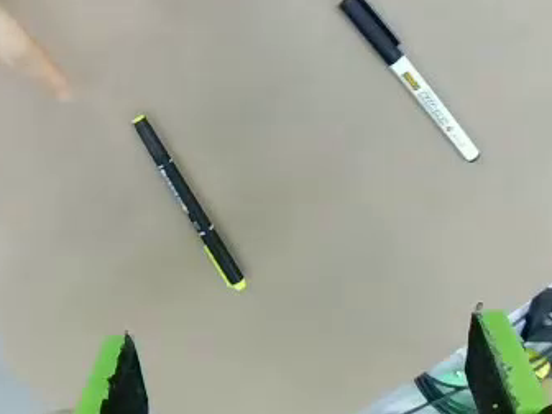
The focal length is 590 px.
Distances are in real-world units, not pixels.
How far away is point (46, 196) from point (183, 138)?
0.337ft

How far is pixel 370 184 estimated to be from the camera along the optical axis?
396 mm

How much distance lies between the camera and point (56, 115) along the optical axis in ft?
1.203

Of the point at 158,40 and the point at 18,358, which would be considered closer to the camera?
the point at 158,40

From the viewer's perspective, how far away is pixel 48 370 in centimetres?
42.3

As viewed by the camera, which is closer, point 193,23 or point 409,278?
point 193,23

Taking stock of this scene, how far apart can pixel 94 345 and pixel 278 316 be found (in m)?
0.138

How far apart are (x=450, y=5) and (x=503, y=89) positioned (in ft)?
0.227

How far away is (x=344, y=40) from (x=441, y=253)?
167 mm

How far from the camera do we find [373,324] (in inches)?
16.86

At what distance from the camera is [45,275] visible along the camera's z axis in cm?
39.9

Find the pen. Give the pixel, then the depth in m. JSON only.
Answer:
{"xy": [188, 202], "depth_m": 0.381}

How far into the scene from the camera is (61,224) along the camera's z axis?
1.275 feet

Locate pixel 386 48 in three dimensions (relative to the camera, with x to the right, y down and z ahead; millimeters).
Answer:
(70, -100, 361)

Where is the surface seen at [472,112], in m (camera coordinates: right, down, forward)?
(0.134, -0.064, 0.386)

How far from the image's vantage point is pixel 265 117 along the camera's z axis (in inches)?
14.86

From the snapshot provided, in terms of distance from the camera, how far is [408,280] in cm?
42.0
